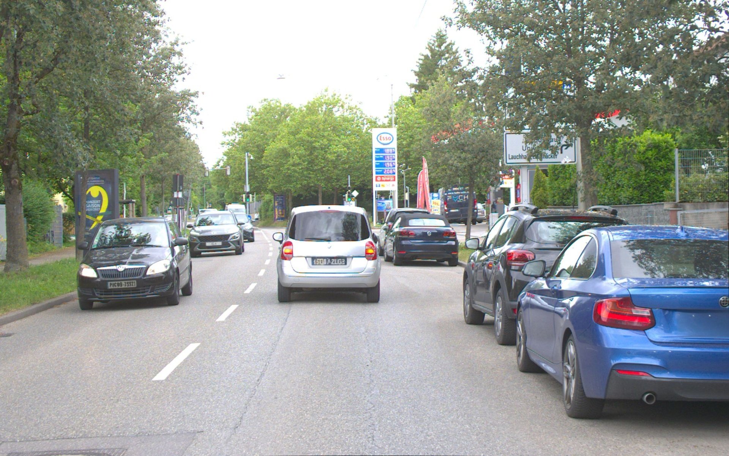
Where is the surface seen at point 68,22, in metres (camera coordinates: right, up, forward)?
(-4.93, 3.34, 21.84)

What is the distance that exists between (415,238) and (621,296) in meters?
25.8

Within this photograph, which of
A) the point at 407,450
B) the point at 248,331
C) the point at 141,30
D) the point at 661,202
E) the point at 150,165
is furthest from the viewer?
the point at 150,165

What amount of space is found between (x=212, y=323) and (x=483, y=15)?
9072 mm

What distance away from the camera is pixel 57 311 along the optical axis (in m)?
21.5

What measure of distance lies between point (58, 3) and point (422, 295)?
7.84m

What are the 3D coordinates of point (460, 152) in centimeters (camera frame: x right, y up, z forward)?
(318, 228, 4215)

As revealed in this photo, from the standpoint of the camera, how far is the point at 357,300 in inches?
834

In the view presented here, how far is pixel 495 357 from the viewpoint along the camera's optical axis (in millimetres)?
13486

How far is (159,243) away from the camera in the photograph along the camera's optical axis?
22999mm

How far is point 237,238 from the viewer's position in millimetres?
44993

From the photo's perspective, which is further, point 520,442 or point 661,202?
point 661,202

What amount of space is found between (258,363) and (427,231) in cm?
2204

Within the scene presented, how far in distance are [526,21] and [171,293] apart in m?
7.58

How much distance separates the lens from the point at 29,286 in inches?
966

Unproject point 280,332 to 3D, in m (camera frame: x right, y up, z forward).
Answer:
(-1.00, -1.32, 15.87)

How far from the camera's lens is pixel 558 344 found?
10.6m

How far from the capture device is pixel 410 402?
10240mm

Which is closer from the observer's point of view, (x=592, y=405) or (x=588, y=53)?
(x=592, y=405)

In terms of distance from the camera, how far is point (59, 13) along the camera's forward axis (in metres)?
20.9

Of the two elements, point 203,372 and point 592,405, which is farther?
point 203,372

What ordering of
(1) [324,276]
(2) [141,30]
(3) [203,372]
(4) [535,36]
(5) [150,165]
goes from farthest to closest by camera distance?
(5) [150,165], (2) [141,30], (4) [535,36], (1) [324,276], (3) [203,372]

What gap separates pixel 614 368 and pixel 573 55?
13.5m
